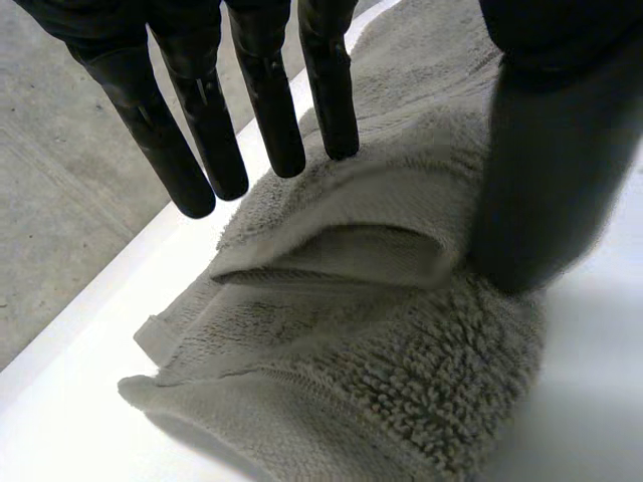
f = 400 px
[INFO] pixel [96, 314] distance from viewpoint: 0.40 metres
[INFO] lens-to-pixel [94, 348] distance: 0.34 metres
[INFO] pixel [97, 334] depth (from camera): 0.36 metres
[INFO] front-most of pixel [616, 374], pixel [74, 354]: Pixel [616, 374]
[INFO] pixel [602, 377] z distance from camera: 0.14 metres
